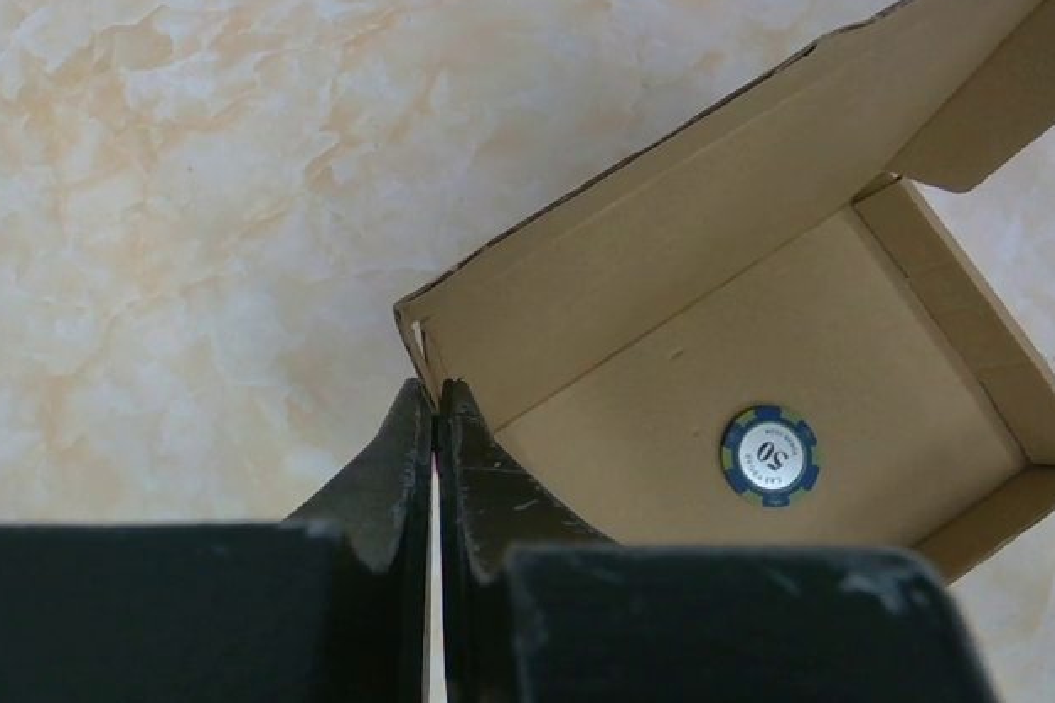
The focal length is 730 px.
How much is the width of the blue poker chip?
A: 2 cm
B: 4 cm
B
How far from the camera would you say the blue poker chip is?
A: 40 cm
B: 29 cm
B
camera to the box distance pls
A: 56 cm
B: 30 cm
B
